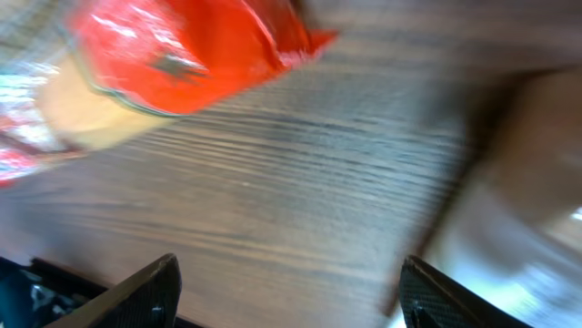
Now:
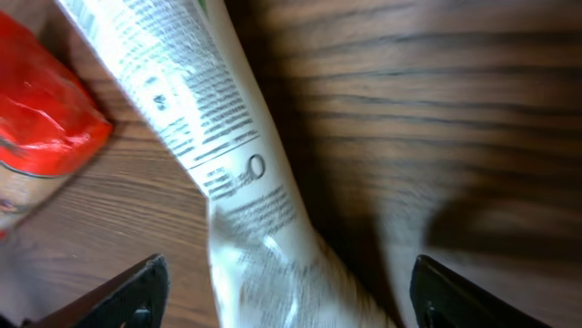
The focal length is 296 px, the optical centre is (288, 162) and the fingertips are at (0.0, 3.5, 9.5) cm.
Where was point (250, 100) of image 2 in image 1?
out of view
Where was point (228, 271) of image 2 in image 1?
out of view
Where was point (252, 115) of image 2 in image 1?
out of view
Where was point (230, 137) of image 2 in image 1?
out of view
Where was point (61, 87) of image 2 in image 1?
out of view
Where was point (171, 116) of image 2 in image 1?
out of view
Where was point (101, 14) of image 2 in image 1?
out of view
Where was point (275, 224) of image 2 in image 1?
out of view
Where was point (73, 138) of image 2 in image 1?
[282, 55]
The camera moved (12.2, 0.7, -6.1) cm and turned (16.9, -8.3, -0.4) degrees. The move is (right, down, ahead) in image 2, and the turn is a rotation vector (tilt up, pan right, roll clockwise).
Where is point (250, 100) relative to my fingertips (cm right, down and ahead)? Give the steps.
Same point in image 1: out of view, so can't triangulate
Depth ~ 8.9 cm
Right of the camera = (x - centre x) * depth / focal length = (250 - 288) * 8.9 / 296 = -1.1 cm
Down from the camera = (y - centre y) * depth / focal length = (100 - 162) * 8.9 / 296 = -1.9 cm
Offset = (right, down, depth) - fingertips = (-1.1, -1.9, 8.9) - (0.0, 3.5, 9.5) = (-1.1, -5.4, -0.6) cm
Between the fingers? no
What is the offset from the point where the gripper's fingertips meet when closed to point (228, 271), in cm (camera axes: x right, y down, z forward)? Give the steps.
Same point in image 1: out of view, so can't triangulate
Depth ~ 9.6 cm
Right of the camera = (x - centre x) * depth / focal length = (228 - 288) * 9.6 / 296 = -1.9 cm
Down from the camera = (y - centre y) * depth / focal length = (271 - 162) * 9.6 / 296 = 3.5 cm
Offset = (right, down, depth) - fingertips = (-1.9, 3.5, 9.6) - (0.0, 3.5, 9.5) = (-1.9, 0.0, 0.1) cm
Between the fingers? yes
